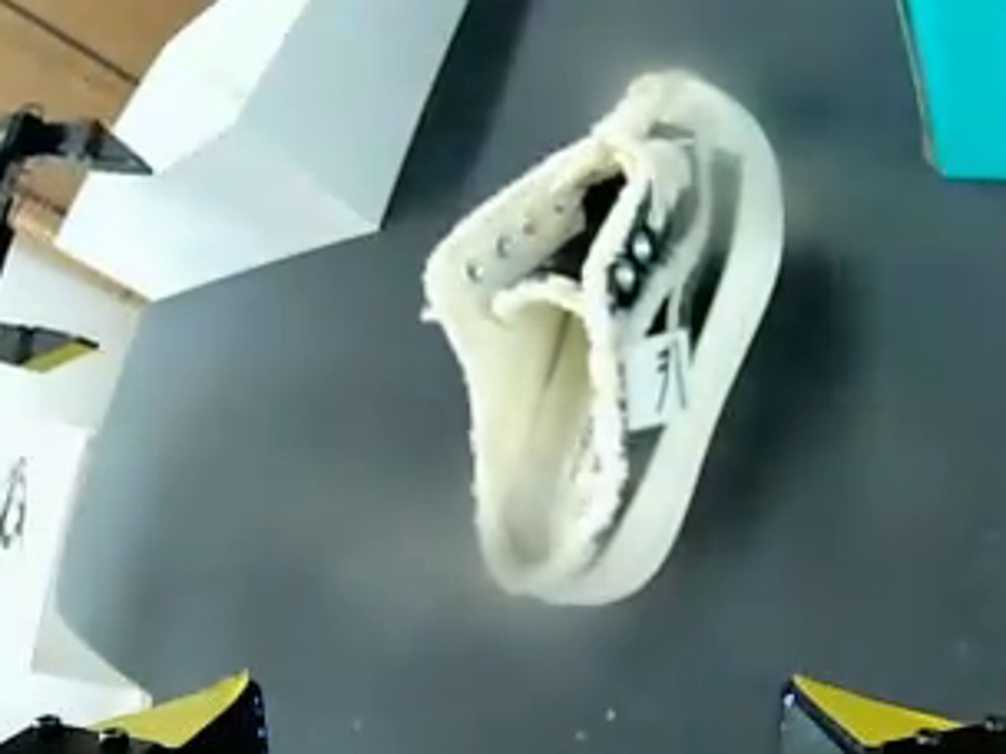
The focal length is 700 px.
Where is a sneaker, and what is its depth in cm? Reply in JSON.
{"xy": [607, 358], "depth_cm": 24.4}
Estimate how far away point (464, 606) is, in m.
0.34
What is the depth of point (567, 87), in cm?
43.5
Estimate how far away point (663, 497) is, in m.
0.27
